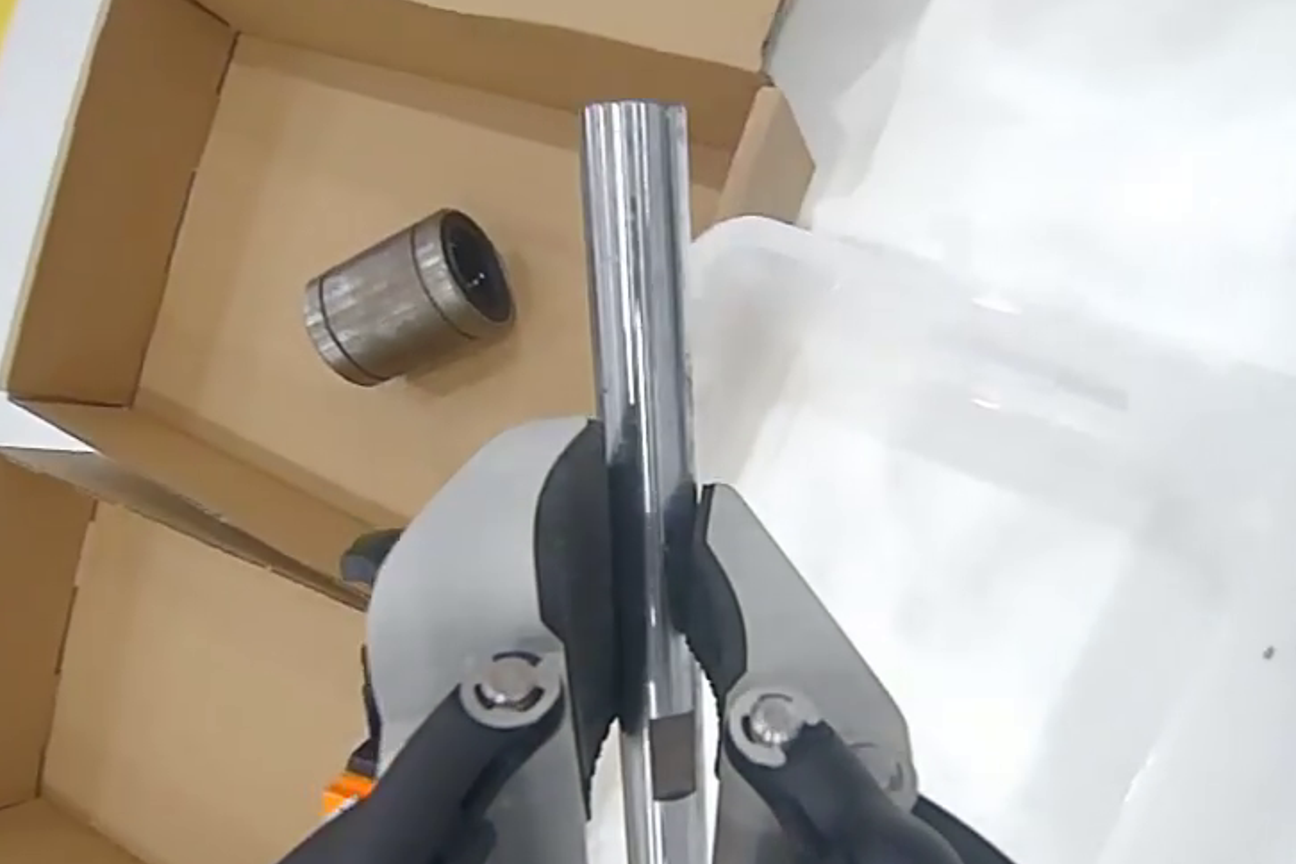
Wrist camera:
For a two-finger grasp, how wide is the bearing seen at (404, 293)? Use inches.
Approximately 2.1 in.
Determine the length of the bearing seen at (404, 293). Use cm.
Probably 8.5 cm.
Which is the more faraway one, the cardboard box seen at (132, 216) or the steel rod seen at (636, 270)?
The cardboard box, I'd say.
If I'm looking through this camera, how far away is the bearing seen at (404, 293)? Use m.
That's 0.328 m.
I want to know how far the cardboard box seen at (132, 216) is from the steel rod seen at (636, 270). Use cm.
Around 39.9 cm, point to point.
